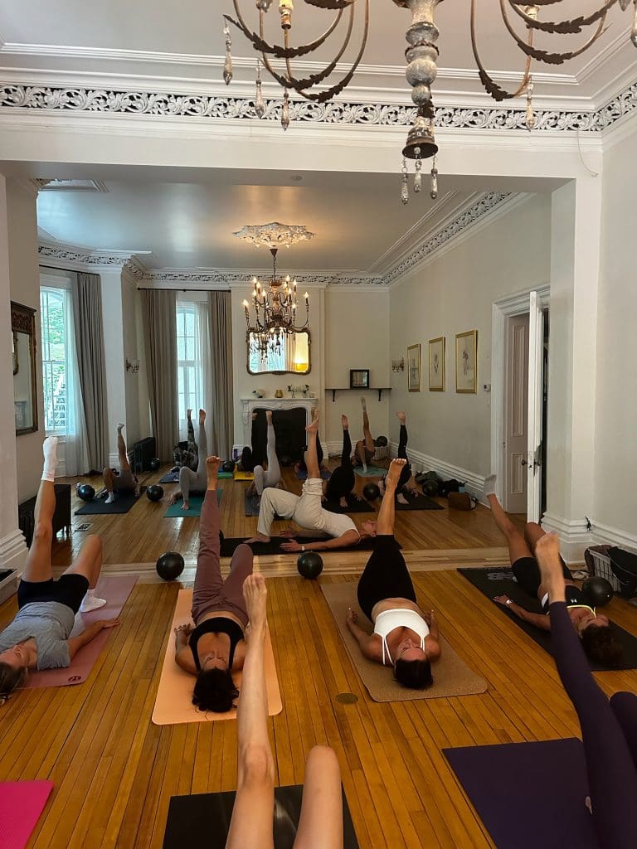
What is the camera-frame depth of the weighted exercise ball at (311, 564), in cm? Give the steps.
Edge pixels: (310, 552), (310, 580)
True span across the line of sight: about 22.1 cm
Span in the image = 580 - 552 = 28 px
Focal length: about 560 px
Distance = focal length * true span / span in the image = 560 * 22.1 / 28 = 442.0 cm
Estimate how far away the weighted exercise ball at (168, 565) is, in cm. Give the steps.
Edge pixels: (170, 551), (170, 581)
True span across the line of sight: about 23.2 cm
Span in the image = 581 - 551 = 30 px
Distance = focal length * true span / span in the image = 560 * 23.2 / 30 = 433.1 cm
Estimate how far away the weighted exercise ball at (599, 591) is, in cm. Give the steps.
Edge pixels: (582, 591), (613, 591)
True span across the line of sight: about 20.5 cm
Span in the image = 613 - 582 = 31 px
Distance = focal length * true span / span in the image = 560 * 20.5 / 31 = 370.3 cm
